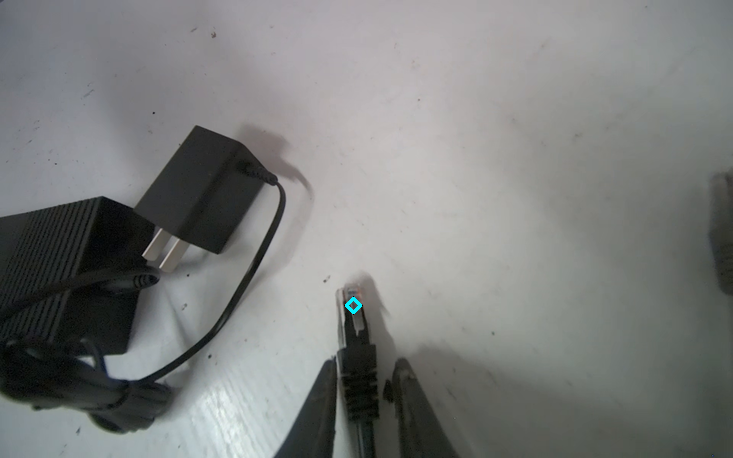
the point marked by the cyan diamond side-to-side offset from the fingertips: 4 millimeters to the left.
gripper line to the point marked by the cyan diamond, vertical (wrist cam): 13 millimeters up.
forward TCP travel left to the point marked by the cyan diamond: 19 millimeters.
